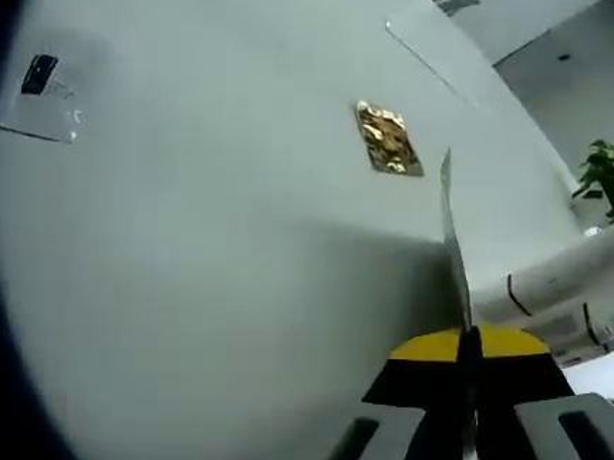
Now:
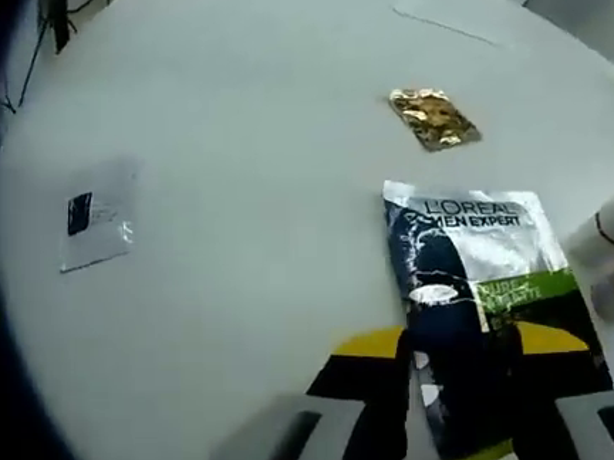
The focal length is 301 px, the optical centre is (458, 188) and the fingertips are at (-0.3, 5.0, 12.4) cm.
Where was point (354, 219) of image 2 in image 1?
[291, 213]
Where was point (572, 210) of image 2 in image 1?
[484, 270]
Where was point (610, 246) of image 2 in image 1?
[515, 308]
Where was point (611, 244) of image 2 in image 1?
[517, 306]
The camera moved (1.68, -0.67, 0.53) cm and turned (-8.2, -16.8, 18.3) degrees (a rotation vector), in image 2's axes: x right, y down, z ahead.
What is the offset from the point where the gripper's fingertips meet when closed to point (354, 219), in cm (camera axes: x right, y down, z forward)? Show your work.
In image 1: (291, 213)
Lens distortion: too large to triangulate
Depth by eye ≈ 15.2 cm
Right of the camera ≈ -5.5 cm
Down from the camera ≈ 1.6 cm
Offset = (right, down, depth) - fingertips = (-5.5, 1.6, 15.2) - (-0.3, 5.0, 12.4) = (-5.2, -3.4, 2.8) cm
Would the fingertips close on that exact spot? no
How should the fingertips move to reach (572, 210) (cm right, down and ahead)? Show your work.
In image 1: (484, 270)
Lens distortion: too large to triangulate
Depth by eye ≈ 25.0 cm
Right of the camera ≈ 9.9 cm
Down from the camera ≈ 1.9 cm
Offset = (right, down, depth) - fingertips = (9.9, 1.9, 25.0) - (-0.3, 5.0, 12.4) = (10.2, -3.1, 12.6) cm
Would the fingertips close on that exact spot? no
